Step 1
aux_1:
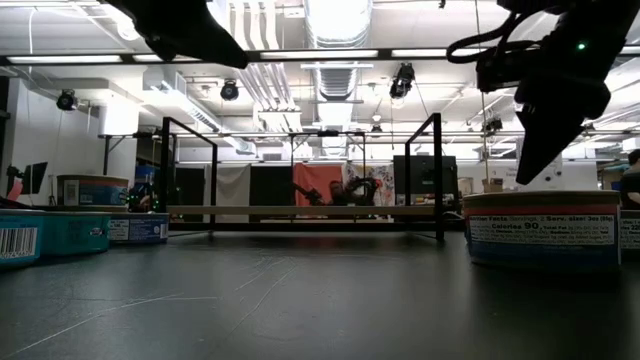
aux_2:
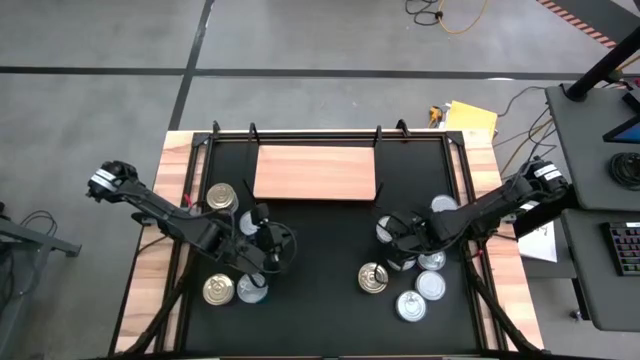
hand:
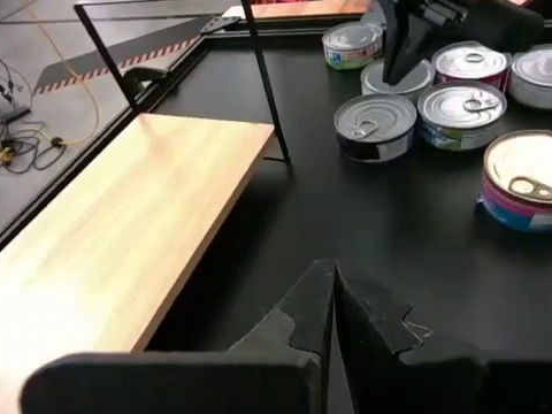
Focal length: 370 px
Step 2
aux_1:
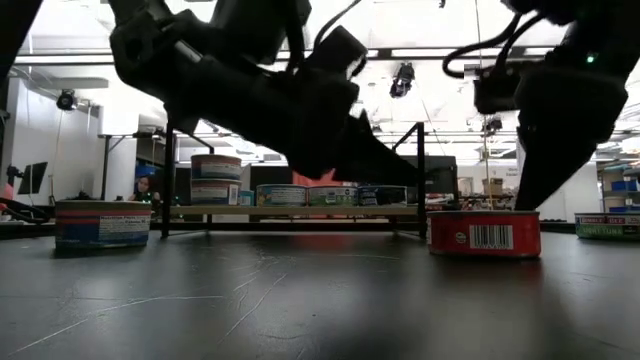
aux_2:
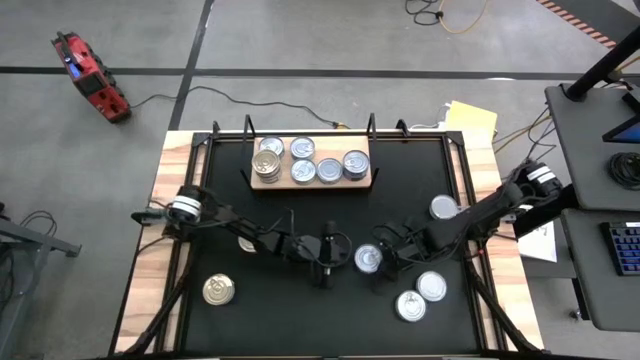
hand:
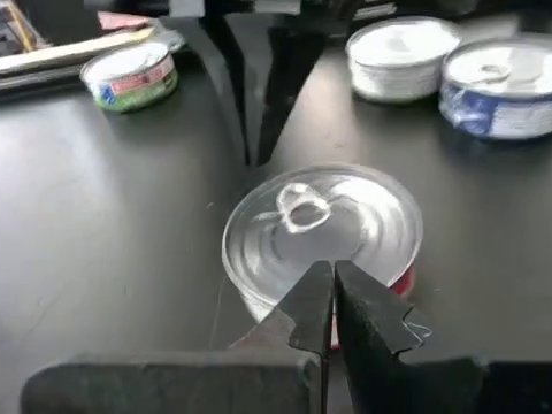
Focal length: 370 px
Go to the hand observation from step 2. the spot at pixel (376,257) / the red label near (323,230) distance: 2.1 cm.
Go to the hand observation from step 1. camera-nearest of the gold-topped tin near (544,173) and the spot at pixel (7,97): The gold-topped tin near (544,173).
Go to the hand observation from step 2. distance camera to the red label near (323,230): 12.8 cm.
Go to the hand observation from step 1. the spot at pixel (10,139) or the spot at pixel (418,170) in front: The spot at pixel (418,170).
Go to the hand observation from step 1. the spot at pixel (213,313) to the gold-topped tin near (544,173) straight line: 29.4 cm.
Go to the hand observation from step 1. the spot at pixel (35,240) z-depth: 36.3 cm.
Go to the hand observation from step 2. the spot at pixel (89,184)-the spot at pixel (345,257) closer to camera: The spot at pixel (345,257).
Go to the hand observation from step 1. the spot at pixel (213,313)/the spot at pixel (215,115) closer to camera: The spot at pixel (213,313).
